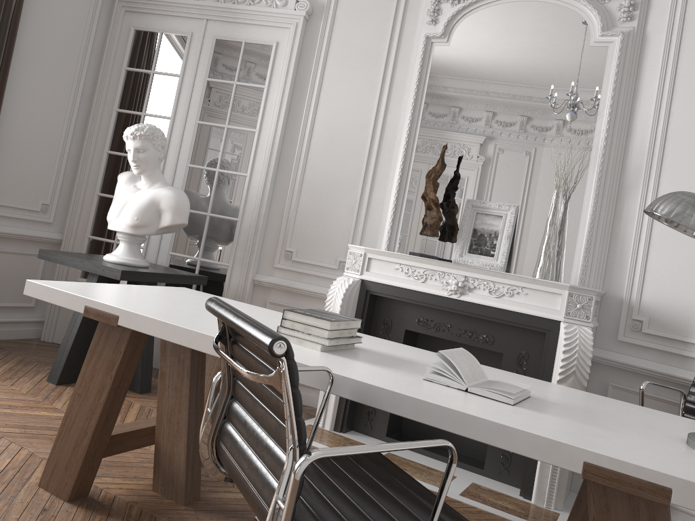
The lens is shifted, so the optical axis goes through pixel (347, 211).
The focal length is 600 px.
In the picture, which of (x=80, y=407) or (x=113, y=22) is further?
(x=113, y=22)

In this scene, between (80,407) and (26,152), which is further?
(26,152)

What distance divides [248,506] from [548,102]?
2826mm

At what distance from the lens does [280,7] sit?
4.45m

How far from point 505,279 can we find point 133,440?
2.04 metres

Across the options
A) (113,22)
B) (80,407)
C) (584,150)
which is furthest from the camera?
(113,22)

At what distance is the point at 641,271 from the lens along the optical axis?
11.0 ft

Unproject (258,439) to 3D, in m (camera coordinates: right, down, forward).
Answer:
(-0.19, 0.48, 1.26)

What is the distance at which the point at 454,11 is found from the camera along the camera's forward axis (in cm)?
408

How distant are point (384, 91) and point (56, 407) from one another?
2844mm

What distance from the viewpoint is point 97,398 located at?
2200 millimetres

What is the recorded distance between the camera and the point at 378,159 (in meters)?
4.25

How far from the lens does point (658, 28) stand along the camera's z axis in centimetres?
354

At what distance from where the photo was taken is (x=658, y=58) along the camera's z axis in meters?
3.51

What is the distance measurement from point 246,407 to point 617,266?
2753 mm

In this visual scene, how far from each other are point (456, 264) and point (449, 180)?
2.41ft

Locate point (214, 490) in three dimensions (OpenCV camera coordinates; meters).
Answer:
(-0.56, 1.18, 2.53)

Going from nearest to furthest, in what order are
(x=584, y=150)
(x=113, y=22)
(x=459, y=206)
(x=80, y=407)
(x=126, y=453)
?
(x=80, y=407) → (x=126, y=453) → (x=584, y=150) → (x=459, y=206) → (x=113, y=22)

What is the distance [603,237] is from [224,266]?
254cm

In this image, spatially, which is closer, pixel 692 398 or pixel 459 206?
pixel 692 398

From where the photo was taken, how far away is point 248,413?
4.45 feet

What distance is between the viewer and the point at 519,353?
335 cm

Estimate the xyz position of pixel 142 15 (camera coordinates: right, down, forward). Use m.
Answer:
(-1.61, -1.53, 4.70)
